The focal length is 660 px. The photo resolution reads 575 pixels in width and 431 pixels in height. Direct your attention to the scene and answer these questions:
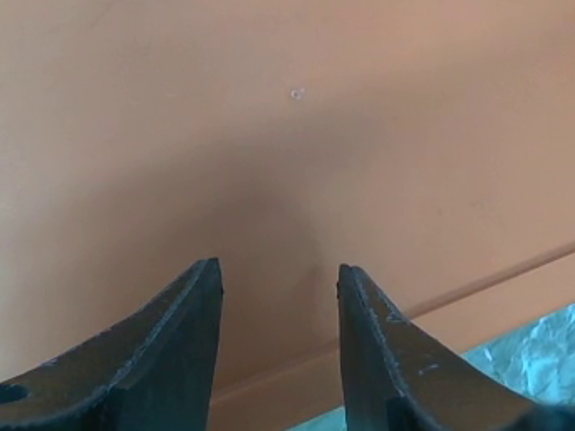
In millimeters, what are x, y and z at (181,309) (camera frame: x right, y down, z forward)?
(-18, 16, 111)

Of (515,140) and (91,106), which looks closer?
(91,106)

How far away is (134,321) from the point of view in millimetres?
105

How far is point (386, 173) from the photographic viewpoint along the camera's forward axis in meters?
0.181

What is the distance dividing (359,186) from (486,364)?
212 mm

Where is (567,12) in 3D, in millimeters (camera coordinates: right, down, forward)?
(89, -65, 204)

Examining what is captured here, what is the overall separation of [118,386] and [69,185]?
8.8 cm

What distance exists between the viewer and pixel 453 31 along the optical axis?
191 millimetres

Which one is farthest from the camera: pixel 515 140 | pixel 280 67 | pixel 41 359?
pixel 515 140

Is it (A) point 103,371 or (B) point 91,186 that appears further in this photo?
(B) point 91,186

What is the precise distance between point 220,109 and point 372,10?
0.054 m

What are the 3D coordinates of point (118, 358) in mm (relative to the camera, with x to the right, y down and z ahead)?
(-23, 19, 89)

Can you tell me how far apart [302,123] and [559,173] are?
0.083 metres

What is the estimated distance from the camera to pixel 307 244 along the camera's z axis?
0.566 ft

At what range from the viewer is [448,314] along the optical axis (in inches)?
7.09

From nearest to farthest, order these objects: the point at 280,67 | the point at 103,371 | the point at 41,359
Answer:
the point at 103,371 → the point at 41,359 → the point at 280,67

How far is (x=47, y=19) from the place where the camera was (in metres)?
0.158

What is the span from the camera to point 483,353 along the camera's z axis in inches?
13.77

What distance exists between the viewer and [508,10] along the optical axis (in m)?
0.198

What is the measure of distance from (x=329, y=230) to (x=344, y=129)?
2.8cm

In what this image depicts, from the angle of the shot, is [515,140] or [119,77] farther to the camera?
[515,140]

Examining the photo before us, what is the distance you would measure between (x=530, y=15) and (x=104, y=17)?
0.127 meters

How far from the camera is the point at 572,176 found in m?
0.199
